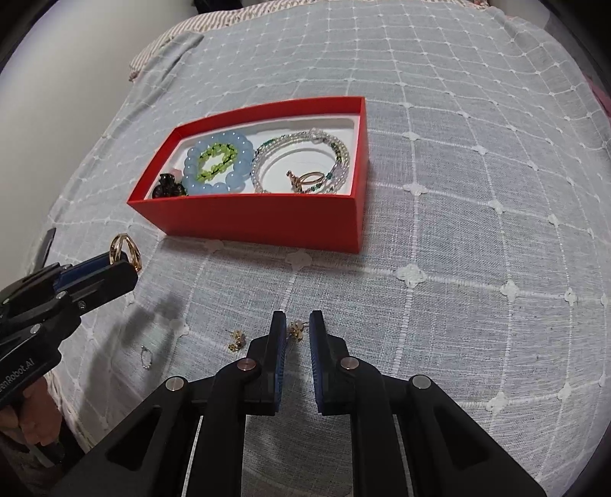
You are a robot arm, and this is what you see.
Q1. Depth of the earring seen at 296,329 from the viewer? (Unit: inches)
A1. It's 5.2 in away.

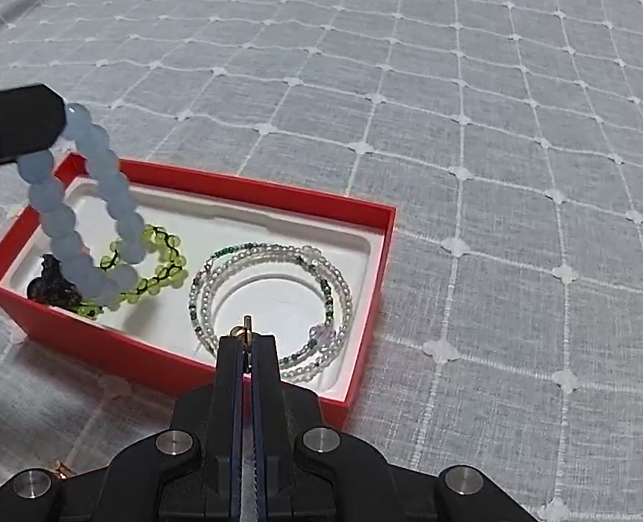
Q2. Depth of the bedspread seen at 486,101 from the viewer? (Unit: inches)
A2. It's 14.8 in away.

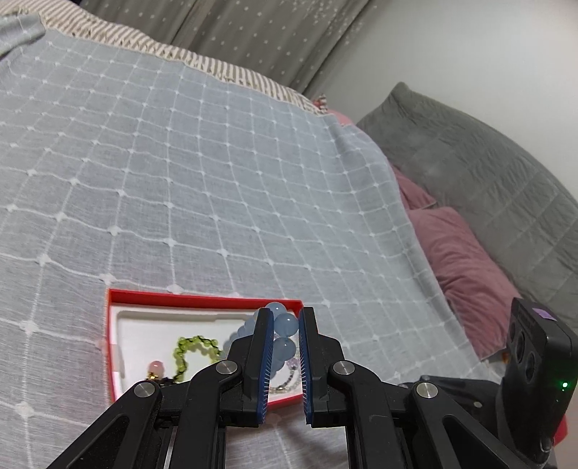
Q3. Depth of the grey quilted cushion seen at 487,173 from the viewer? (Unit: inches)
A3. It's 37.7 in away.

